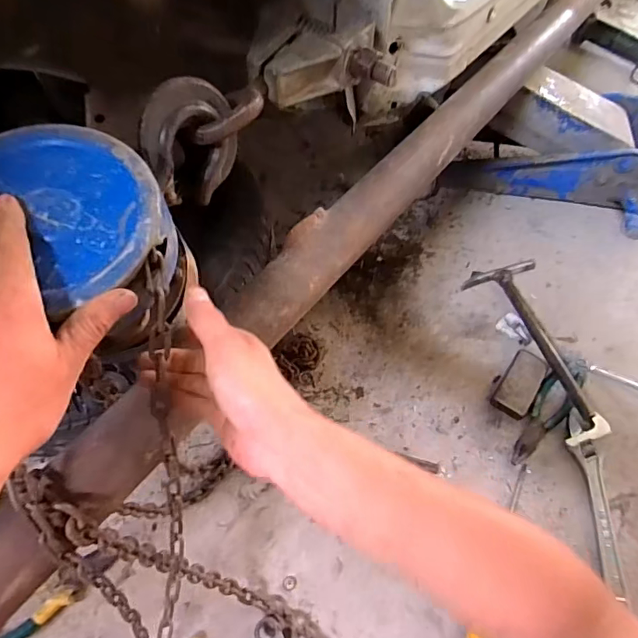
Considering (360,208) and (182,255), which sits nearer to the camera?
(182,255)

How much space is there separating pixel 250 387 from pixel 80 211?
0.527ft

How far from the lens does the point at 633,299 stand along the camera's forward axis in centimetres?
85.3

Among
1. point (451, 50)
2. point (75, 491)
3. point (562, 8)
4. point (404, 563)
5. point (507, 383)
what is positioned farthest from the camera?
point (562, 8)

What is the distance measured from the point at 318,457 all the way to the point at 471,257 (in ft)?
2.339

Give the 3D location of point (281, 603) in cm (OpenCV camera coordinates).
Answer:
(-4.4, 36.7, 62.1)

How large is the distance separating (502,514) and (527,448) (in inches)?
18.60

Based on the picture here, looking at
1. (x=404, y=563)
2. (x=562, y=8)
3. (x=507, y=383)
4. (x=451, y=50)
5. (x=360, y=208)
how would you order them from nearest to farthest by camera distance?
(x=404, y=563), (x=360, y=208), (x=451, y=50), (x=507, y=383), (x=562, y=8)

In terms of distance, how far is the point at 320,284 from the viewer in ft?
1.670

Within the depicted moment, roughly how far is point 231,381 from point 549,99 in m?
0.829

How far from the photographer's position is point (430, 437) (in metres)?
0.739

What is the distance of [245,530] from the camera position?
675mm

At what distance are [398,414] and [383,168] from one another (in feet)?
1.245

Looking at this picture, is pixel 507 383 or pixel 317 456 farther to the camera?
pixel 507 383

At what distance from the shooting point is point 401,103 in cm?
65.0

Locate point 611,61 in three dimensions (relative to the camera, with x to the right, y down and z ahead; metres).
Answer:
(0.779, -0.677, 1.229)

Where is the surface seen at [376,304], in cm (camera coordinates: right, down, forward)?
(10.9, -2.3, 86.9)

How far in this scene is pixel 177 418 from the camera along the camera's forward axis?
1.302 feet

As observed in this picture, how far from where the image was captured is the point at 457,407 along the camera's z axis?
76.5cm

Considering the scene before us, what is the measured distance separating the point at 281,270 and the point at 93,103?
1.083ft

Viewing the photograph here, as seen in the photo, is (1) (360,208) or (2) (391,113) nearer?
(1) (360,208)

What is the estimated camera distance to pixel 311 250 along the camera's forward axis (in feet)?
1.654

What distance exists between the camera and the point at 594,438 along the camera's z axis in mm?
702
